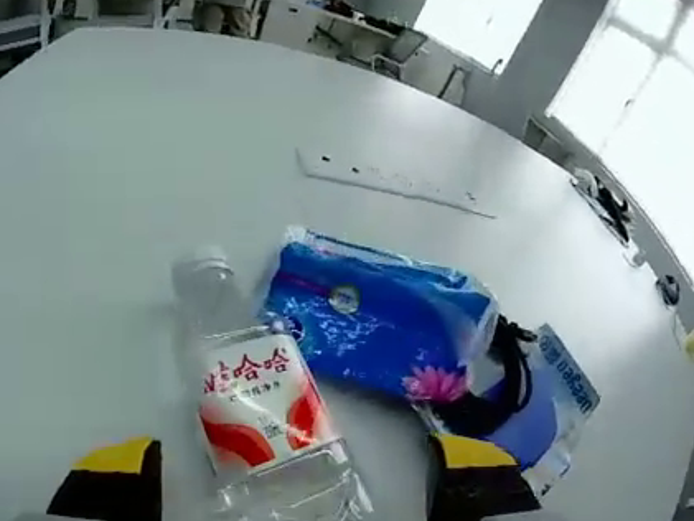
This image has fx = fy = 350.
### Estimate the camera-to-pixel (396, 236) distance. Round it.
About 32 cm.

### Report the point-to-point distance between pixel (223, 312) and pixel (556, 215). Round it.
Just about 77 cm.

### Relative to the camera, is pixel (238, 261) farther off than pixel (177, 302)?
Yes.

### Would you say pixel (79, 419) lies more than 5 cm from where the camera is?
Yes.

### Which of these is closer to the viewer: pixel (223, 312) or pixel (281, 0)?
pixel (223, 312)

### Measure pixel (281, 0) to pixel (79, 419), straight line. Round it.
~309 cm

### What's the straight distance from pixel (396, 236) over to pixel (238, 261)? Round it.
~16 cm

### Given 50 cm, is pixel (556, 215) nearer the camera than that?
No.

